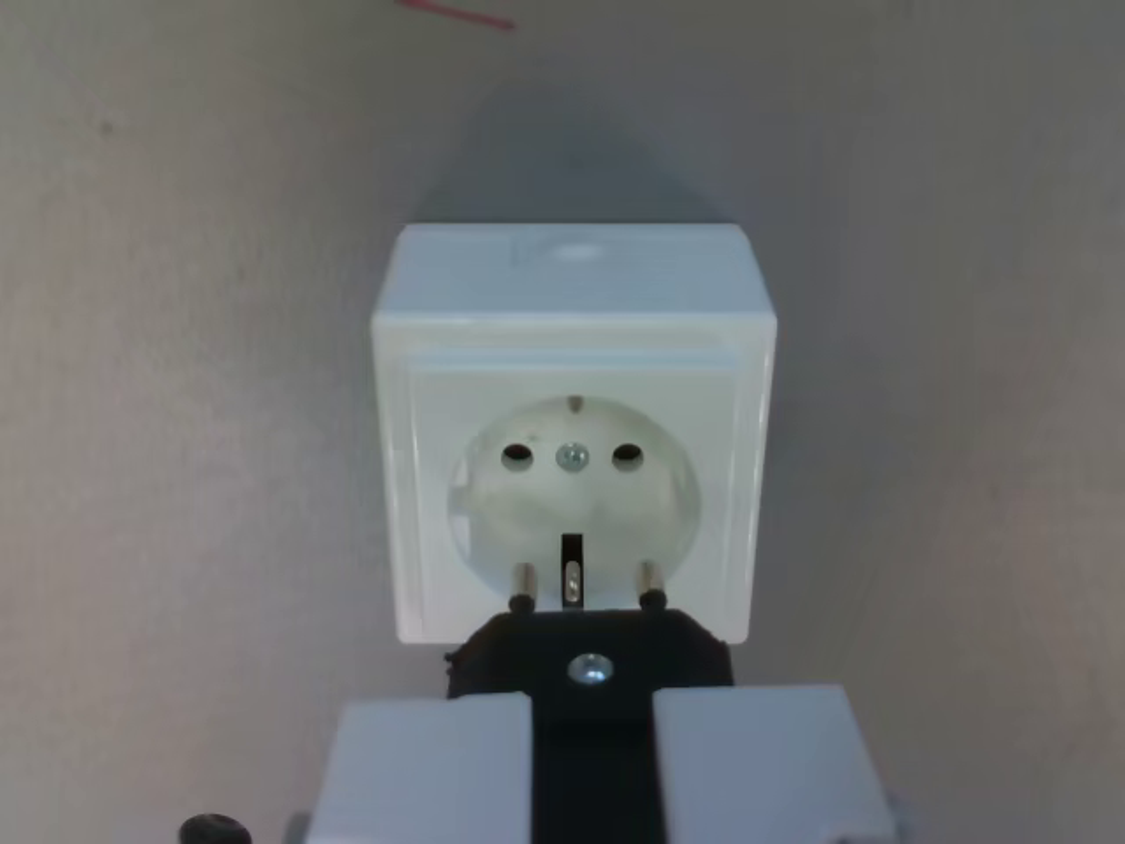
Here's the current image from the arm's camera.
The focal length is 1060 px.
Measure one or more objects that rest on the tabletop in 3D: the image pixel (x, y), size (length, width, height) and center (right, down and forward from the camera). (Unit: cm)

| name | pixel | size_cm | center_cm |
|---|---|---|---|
| white power socket | [609, 385] | [5.9, 5.9, 5.2] | [0.2, -0.1, 18.9] |

